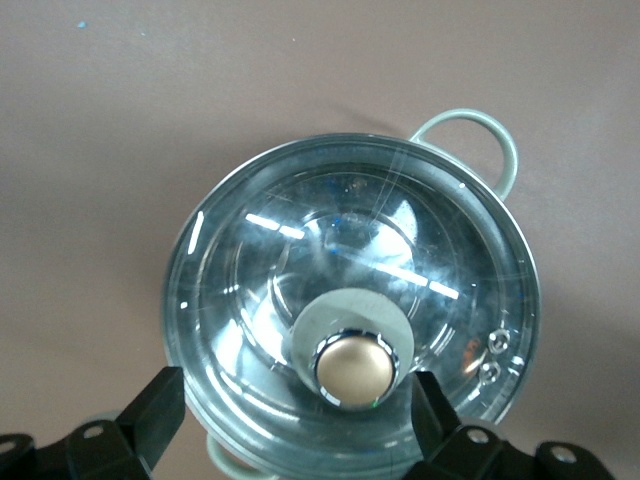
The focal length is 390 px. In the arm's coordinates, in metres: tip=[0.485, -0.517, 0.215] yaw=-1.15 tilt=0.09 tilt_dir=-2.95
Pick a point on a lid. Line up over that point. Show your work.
Lid: pixel (300, 250)
Spot straight below the gripper: (304, 350)
Gap right in the picture ≈ -0.012 m
Gap up in the picture ≈ 0.026 m
Picture right, in the arm's axes = (cos(yaw), sin(yaw)) = (cos(-1.15), sin(-1.15)) = (0.408, -0.913)
Picture up, in the arm's axes = (-sin(yaw), cos(yaw)) = (0.913, 0.408)
Move = gap right × picture right + gap up × picture up = -0.012 × (0.408, -0.913) + 0.026 × (0.913, 0.408) = (0.019, 0.022) m
Target = tip + move = (0.485, -0.517) + (0.019, 0.022) = (0.504, -0.495) m
Length of the move = √(0.019² + 0.022²) = 0.029 m
Already lined up (within 0.02 m)? 0.029 ≥ 0.02, so no
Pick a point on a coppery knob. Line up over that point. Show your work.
Coppery knob: pixel (355, 369)
Spot straight below the gripper: (304, 350)
Gap right in the picture ≈ 0.025 m
Gap up in the picture ≈ -0.003 m
Picture right, in the arm's axes = (cos(yaw), sin(yaw)) = (cos(-1.15), sin(-1.15)) = (0.408, -0.913)
Picture up, in the arm's axes = (-sin(yaw), cos(yaw)) = (0.913, 0.408)
Move = gap right × picture right + gap up × picture up = 0.025 × (0.408, -0.913) + (-0.003) × (0.913, 0.408) = (0.007, -0.024) m
Target = tip + move = (0.485, -0.517) + (0.007, -0.024) = (0.492, -0.541) m
Length of the move = √(0.007² + (-0.024)²) = 0.025 m
Already lined up (within 0.02 m)? 0.025 ≥ 0.02, so no
